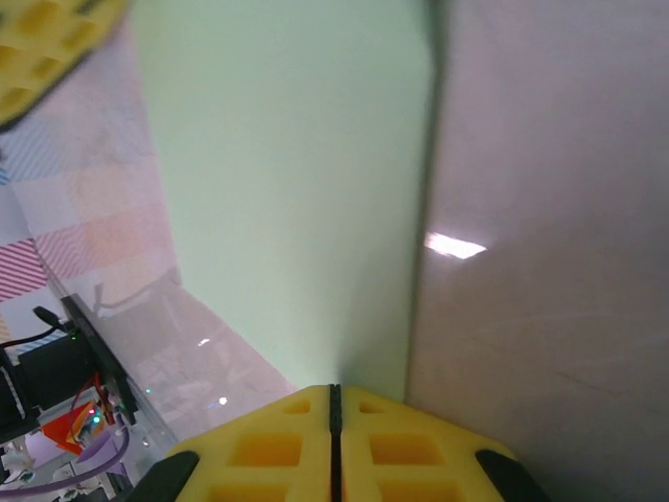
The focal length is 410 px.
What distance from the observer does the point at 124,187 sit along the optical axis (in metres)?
0.167

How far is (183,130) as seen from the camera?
0.108 metres

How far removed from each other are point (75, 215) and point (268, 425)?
264 mm

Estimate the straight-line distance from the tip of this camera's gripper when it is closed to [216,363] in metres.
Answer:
0.080

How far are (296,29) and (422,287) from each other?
0.046m

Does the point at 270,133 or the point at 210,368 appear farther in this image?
the point at 210,368

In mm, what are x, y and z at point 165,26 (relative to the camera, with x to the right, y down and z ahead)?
(-39, -54, 97)

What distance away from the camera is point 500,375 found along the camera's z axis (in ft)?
0.197

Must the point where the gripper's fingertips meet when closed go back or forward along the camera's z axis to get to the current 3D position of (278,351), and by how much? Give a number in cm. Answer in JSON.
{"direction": "forward", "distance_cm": 2.1}

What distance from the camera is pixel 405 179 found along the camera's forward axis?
6.0cm

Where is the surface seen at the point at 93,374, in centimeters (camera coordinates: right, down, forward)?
(-24.4, 12.7, 42.1)

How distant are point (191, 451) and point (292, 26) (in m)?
0.069

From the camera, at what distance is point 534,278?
0.051m

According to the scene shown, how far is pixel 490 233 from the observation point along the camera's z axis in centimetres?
5.3

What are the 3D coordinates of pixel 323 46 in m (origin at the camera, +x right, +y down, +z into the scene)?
(-0.001, -0.032, 0.063)

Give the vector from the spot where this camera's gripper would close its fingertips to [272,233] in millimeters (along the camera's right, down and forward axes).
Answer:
(-14, -39, 1)

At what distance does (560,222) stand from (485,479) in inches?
1.41

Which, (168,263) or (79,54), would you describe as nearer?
(79,54)

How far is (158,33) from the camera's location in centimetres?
10.0

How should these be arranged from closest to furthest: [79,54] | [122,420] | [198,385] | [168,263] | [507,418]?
[507,418], [79,54], [168,263], [198,385], [122,420]

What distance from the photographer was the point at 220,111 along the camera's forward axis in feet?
0.301

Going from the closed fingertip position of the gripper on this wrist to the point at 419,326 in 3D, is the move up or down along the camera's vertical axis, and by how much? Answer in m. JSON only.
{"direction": "up", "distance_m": 0.023}

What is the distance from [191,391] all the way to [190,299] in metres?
0.076

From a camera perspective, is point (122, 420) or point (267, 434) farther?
point (122, 420)

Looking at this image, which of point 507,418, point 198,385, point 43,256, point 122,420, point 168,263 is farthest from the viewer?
point 43,256

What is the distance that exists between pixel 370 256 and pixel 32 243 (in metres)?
0.744

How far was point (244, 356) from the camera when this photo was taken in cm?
13.4
